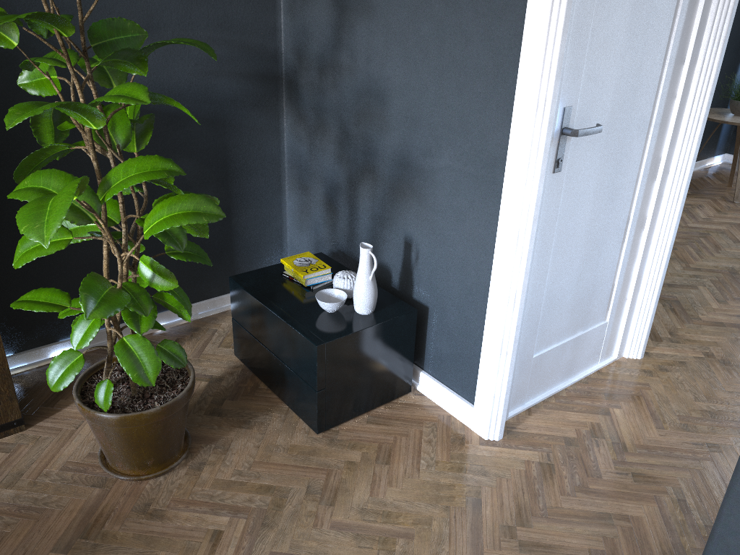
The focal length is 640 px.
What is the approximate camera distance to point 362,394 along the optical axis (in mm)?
2408

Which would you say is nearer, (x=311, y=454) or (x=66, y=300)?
(x=66, y=300)

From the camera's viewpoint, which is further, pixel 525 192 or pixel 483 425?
pixel 483 425

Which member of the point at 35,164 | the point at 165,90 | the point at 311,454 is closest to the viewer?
the point at 35,164

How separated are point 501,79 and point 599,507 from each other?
4.56 ft

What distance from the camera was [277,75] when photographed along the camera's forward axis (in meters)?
2.87

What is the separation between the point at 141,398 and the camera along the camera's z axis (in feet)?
6.72

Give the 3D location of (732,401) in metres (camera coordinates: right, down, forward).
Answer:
(1.48, 0.47, 2.62)

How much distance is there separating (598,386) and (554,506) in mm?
767

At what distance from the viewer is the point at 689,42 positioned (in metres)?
2.28

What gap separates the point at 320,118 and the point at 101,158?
0.90m

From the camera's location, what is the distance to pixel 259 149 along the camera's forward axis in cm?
296

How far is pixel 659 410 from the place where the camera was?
2.55 metres

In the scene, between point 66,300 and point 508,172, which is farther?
point 508,172

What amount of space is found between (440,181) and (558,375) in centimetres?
97

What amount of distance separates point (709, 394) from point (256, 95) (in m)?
2.32

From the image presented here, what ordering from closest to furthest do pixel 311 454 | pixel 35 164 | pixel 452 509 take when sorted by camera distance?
pixel 35 164, pixel 452 509, pixel 311 454

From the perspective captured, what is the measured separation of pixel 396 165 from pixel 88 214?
1.16 m

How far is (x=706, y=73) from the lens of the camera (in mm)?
2336

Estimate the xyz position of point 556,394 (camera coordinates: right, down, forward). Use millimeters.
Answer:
(766, 436, 2627)

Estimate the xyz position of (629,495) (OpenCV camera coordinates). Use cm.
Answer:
(86, 69, 213)

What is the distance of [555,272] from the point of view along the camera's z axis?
91.5 inches

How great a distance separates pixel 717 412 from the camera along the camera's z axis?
255 cm
